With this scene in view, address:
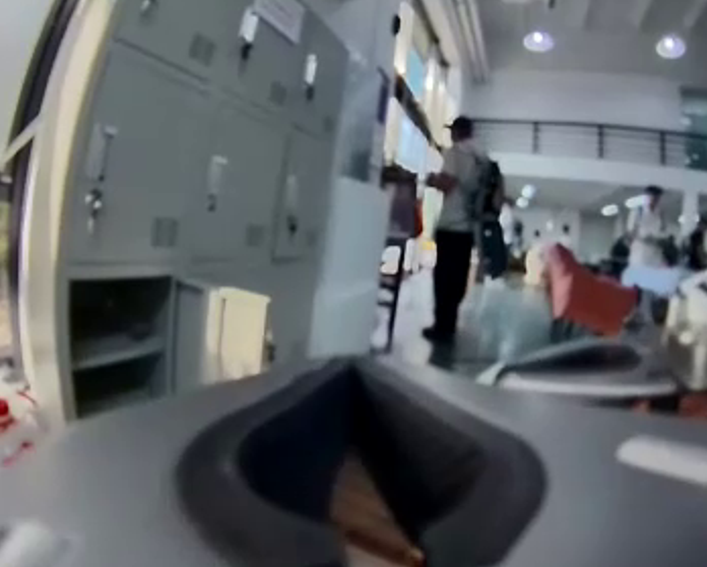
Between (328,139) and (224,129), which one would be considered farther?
(328,139)

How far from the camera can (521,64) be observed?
488.5 cm

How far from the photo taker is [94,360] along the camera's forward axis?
0.59 meters

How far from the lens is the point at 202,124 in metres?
0.62

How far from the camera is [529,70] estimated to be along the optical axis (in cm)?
493.0

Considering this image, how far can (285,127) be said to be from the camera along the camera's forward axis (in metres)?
0.87

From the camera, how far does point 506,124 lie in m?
5.40

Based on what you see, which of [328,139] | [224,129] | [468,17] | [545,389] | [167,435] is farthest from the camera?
[468,17]

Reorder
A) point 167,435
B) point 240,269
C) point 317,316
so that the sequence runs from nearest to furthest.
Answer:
point 167,435 < point 240,269 < point 317,316

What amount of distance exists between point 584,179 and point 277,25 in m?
6.47

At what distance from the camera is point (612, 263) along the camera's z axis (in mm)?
4037

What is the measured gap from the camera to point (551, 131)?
5022 mm

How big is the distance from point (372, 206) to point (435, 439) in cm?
143.2

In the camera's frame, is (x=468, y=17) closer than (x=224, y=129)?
No

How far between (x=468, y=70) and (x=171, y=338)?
721.5cm

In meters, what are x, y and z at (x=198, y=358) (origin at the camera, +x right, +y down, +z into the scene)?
(-0.370, 0.194, 0.709)

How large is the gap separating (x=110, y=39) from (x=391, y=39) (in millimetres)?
2758

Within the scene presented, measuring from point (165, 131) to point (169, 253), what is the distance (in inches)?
11.09

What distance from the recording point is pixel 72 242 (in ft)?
1.49

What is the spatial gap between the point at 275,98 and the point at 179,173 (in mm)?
398

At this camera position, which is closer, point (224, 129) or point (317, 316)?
point (224, 129)

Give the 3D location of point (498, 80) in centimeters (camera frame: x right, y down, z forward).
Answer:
(322.4, -421.6, 523.7)

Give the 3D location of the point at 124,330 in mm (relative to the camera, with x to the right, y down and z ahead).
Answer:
(-626, 159, 751)
